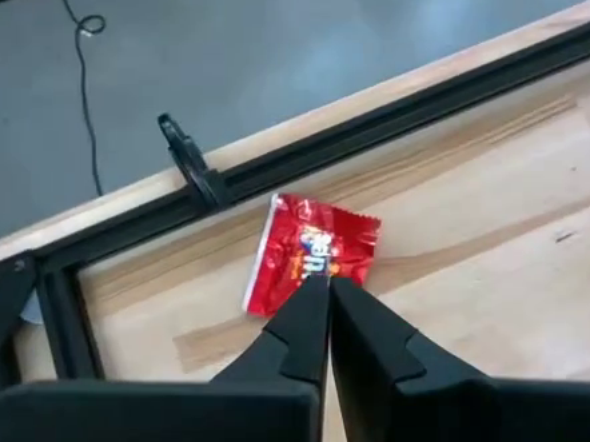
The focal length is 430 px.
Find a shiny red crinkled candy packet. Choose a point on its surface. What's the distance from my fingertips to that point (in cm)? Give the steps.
Where the fingertips would meet: pixel (331, 298), depth ≈ 11.0 cm
Shiny red crinkled candy packet: pixel (319, 238), depth ≈ 29.5 cm
Forward = object depth - fingertip depth = 29.5 - 11.0 = 18.5 cm
Right of the fingertips ≈ 0.9 cm
Down from the fingertips ≈ -0.8 cm
Total distance = √(forward² + right² + down²) = √(18.5² + 0.9² + (-0.8)²) = 18.5 cm
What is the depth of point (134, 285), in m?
0.300
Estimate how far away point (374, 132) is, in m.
0.304
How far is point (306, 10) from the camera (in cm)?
136.2
